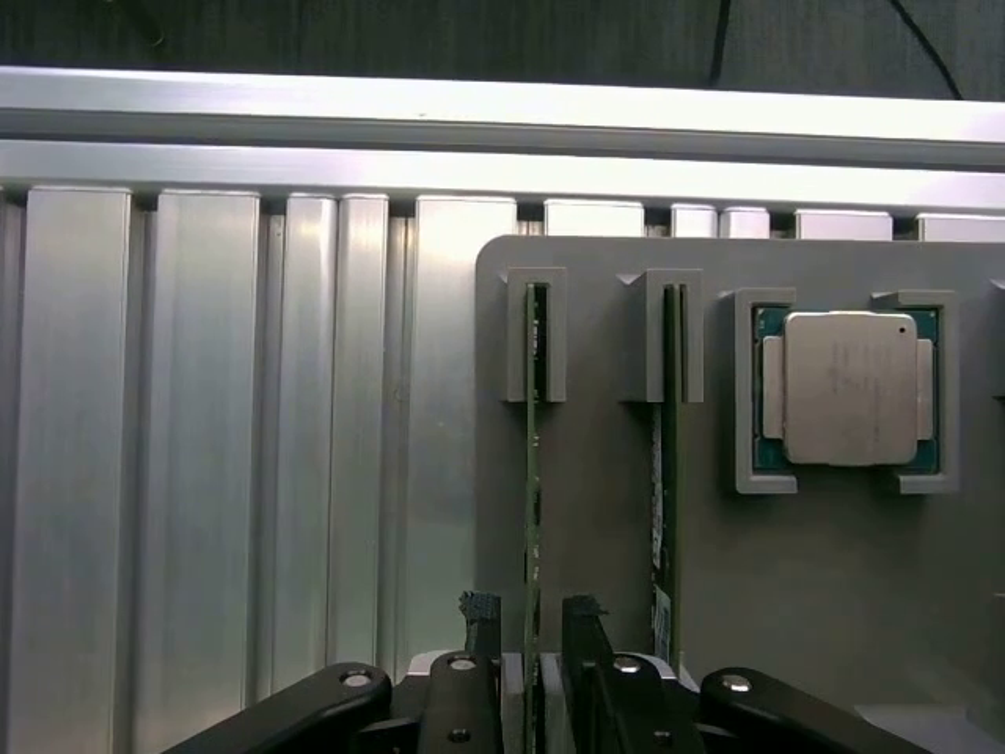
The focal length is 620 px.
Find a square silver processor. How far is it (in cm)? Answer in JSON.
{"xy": [850, 384], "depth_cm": 17.1}
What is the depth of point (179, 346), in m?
0.188
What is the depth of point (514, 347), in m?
0.167
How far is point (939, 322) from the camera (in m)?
0.175
